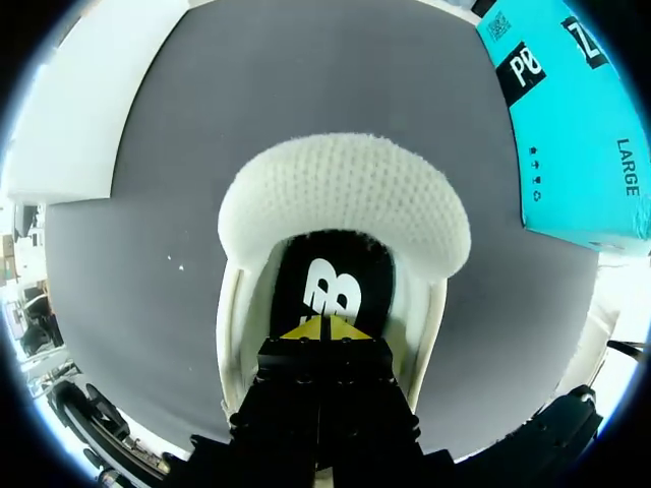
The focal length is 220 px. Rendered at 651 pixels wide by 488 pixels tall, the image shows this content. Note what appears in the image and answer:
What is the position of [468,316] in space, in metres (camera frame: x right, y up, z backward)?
(0.119, -0.065, -0.145)

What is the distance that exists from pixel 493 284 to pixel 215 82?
299mm

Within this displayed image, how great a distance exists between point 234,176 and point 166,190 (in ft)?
0.22

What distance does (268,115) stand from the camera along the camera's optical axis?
13.4 centimetres

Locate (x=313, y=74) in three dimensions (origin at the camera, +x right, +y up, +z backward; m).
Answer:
(-0.011, 0.129, -0.132)

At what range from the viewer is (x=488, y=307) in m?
0.14

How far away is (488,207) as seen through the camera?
0.14 m

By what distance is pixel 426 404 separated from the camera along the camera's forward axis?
15.1 centimetres

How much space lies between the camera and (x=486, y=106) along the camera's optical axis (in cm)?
13.4

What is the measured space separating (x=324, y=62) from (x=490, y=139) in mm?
158

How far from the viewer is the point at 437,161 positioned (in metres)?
0.14

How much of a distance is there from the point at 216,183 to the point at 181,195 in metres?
0.03

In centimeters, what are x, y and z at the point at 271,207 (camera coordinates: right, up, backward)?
(-1.5, 0.8, -5.5)

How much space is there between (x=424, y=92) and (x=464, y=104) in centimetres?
4.1

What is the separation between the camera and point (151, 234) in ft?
0.45

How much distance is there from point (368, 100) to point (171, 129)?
16.7cm

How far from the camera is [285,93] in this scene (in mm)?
133

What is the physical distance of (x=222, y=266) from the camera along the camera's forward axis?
14.0 cm
